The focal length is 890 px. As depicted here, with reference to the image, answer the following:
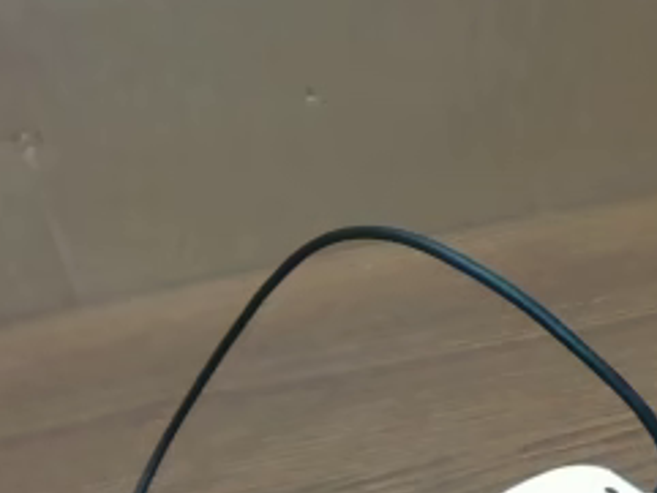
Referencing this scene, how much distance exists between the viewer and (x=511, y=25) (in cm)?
58.9

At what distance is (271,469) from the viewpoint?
1.396 ft

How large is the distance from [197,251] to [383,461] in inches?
10.89

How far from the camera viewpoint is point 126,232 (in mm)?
639

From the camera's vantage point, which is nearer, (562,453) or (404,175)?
(562,453)

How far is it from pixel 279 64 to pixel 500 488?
1.094ft

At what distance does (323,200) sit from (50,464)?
0.845 ft

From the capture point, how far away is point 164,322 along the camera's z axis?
0.596 metres

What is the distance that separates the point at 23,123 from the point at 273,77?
0.168m

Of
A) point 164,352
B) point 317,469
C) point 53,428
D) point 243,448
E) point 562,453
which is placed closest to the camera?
point 562,453

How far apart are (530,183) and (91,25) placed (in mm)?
314

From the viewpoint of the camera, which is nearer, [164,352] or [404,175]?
[164,352]

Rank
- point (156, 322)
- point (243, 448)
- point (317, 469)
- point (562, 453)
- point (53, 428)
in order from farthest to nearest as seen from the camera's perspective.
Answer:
point (156, 322), point (53, 428), point (243, 448), point (317, 469), point (562, 453)

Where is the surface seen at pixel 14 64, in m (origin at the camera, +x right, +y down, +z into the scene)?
(-0.199, -0.117, 0.596)

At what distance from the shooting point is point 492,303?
52.9cm

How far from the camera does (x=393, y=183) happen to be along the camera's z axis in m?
0.628

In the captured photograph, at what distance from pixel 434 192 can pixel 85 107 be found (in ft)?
0.793

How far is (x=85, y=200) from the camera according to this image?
630mm

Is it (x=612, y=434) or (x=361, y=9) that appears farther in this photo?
(x=361, y=9)

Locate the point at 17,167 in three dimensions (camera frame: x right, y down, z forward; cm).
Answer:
(-20.6, -5.3, 62.1)

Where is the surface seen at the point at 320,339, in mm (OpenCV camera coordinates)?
(-3, 55, 531)

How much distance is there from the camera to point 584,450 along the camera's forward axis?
15.20 inches

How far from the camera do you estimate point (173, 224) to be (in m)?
0.637
